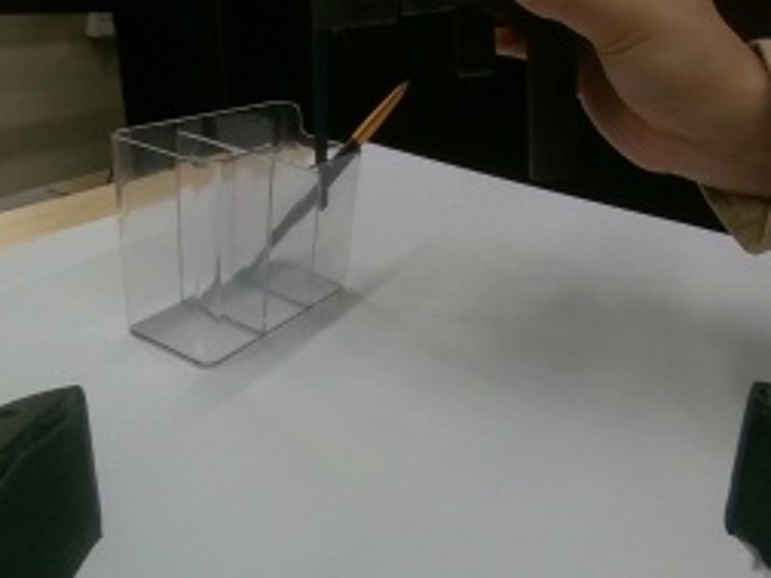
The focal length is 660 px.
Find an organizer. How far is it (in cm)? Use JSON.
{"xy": [234, 212], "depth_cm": 28.9}
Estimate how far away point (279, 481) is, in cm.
25.9
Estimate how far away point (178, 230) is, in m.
0.290
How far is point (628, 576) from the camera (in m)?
0.237
